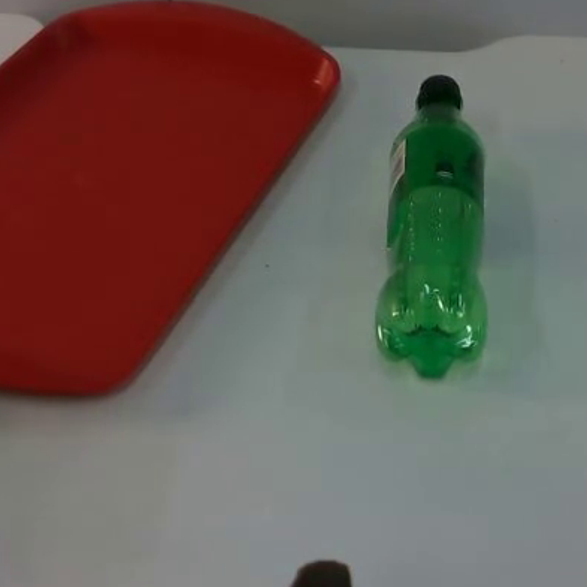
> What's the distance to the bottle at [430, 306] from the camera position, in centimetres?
roughly 47.4 cm
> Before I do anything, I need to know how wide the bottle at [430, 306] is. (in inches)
roughly 2.2 in
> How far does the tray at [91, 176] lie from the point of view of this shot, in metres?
roughly 0.632 m
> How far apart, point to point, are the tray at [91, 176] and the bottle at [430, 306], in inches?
roughly 11.6 in
